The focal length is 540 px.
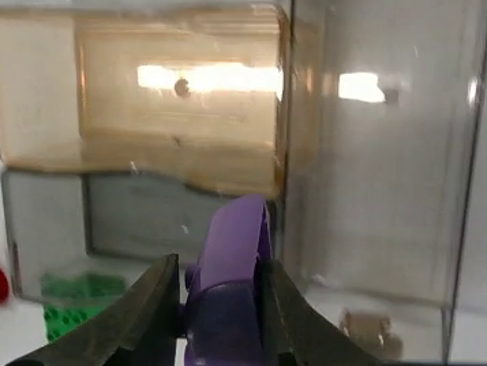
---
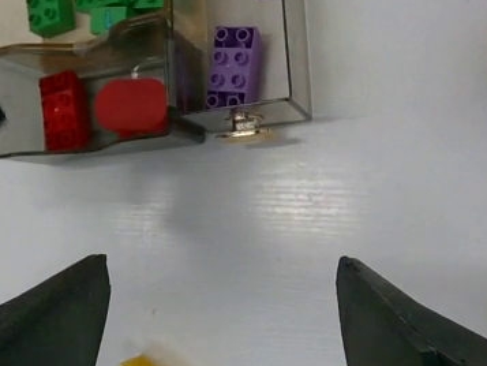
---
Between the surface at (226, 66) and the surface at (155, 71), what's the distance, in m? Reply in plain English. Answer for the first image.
The distance of the surface at (226, 66) from the surface at (155, 71) is about 0.046 metres.
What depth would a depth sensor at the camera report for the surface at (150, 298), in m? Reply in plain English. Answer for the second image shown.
Measured from the camera, the surface at (150, 298) is 0.413 metres away.
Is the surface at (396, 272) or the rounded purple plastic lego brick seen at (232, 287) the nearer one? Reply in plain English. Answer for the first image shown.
For the surface at (396, 272) versus the rounded purple plastic lego brick seen at (232, 287), closer to the camera is the rounded purple plastic lego brick seen at (232, 287).
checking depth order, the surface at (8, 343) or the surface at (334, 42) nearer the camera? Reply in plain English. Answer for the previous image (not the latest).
Of the surface at (8, 343) and the surface at (334, 42), the shallower in depth is the surface at (334, 42).
